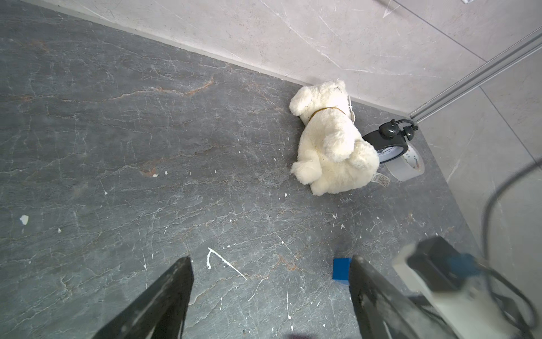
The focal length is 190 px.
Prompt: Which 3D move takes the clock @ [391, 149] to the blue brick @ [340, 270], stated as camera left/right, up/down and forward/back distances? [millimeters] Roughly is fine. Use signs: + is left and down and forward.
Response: [152, 201, -102]

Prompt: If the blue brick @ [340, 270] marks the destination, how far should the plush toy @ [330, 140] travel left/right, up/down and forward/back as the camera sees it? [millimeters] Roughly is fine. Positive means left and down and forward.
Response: [-26, 205, 27]

